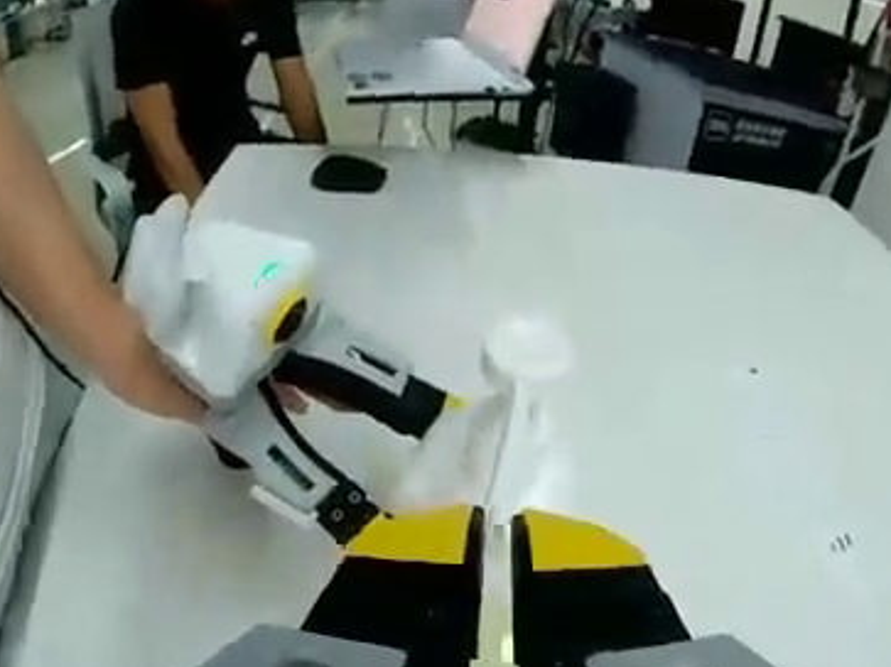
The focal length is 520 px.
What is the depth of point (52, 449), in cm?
26.1
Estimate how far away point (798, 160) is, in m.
2.272
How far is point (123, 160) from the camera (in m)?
0.882
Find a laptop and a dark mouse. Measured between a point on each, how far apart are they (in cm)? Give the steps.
Laptop: at (506, 6), depth ≈ 77.0 cm
Dark mouse: at (347, 172), depth ≈ 68.0 cm
Difference across the image ≈ 37.4 cm
Depth difference = 77.0 − 68.0 = 9.0 cm
Straight-line distance = √(difference across the image² + depth difference²) = √(37.4² + 9.0²) = 38.5 cm
